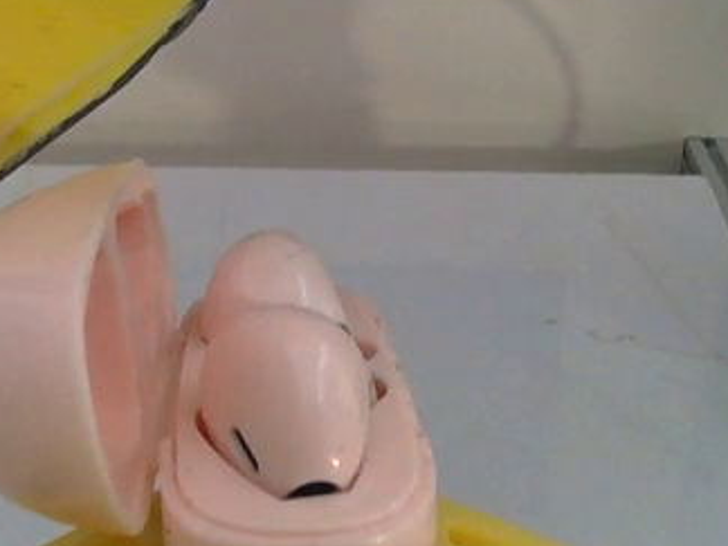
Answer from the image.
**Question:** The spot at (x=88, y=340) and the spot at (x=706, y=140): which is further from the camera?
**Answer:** spot at (x=706, y=140)

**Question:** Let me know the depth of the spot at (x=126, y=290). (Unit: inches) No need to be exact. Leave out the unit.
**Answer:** 3

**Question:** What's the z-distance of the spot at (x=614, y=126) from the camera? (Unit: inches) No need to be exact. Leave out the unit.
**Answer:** 27

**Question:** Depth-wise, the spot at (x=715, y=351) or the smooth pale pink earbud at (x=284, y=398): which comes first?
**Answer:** smooth pale pink earbud at (x=284, y=398)

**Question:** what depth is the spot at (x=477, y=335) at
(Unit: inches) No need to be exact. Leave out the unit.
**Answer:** 19

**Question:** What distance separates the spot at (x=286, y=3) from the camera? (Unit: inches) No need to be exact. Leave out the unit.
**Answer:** 26

